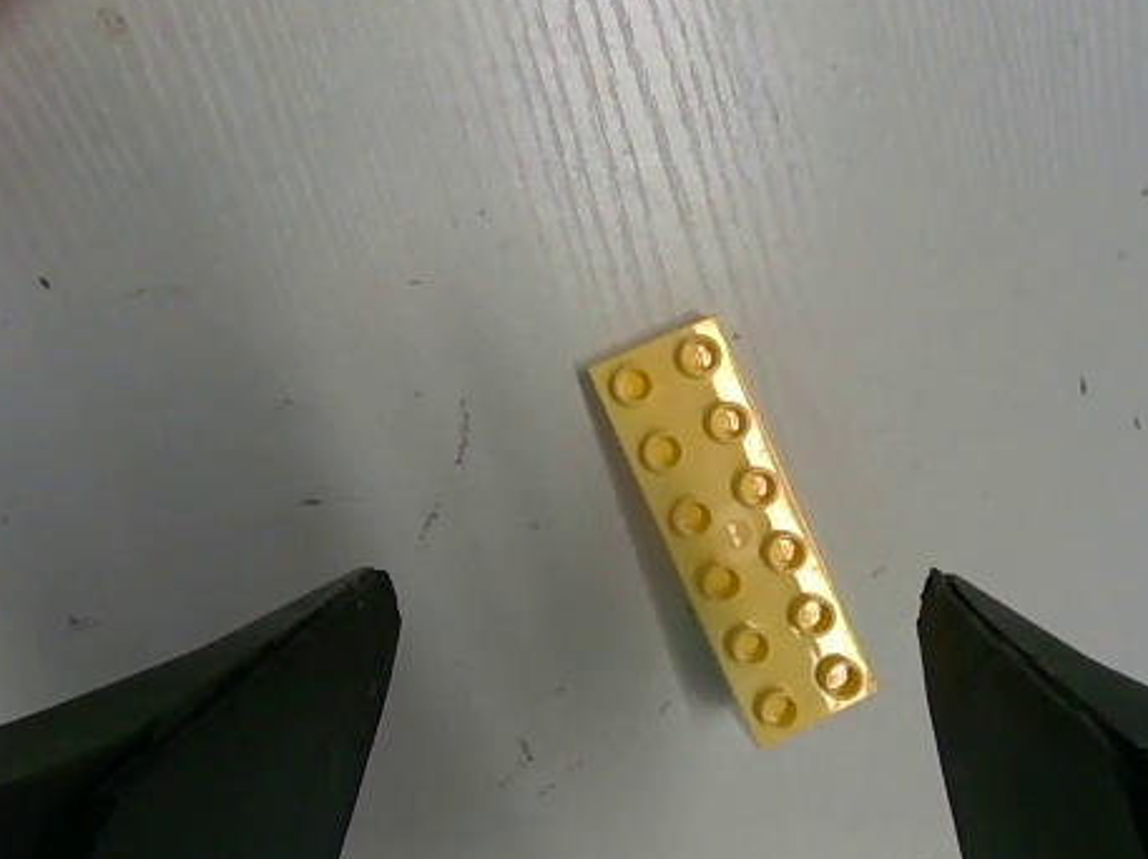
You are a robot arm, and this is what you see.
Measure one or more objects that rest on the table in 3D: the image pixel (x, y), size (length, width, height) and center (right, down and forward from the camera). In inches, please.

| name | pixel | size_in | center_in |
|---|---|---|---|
| yellow lego brick | [687, 425] | [3.5, 1.2, 1.5] | [1.4, 0.9, 8.8] |

